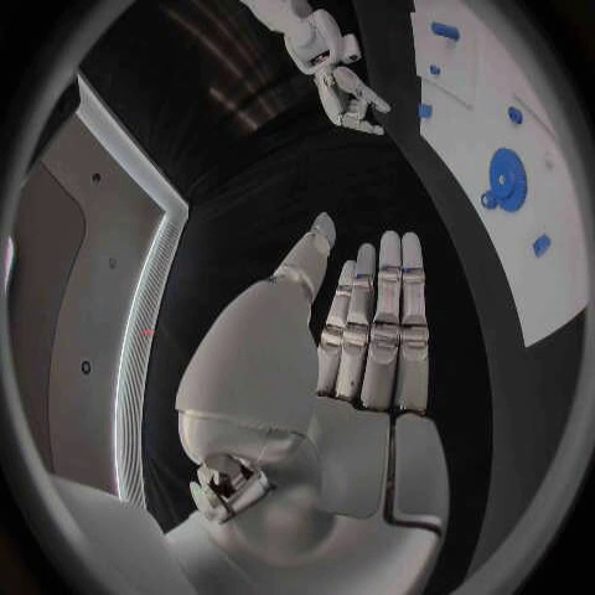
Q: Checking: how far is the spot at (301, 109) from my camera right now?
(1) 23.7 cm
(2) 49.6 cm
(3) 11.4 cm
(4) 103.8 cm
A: 4
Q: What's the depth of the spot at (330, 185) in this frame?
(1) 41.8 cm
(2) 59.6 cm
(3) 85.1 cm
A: 3
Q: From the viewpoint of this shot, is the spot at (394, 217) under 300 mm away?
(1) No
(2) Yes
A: 1
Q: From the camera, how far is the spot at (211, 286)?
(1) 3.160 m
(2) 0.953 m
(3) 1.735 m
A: 2
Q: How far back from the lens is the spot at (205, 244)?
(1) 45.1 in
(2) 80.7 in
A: 1
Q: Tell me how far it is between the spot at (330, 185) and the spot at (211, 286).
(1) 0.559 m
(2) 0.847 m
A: 2
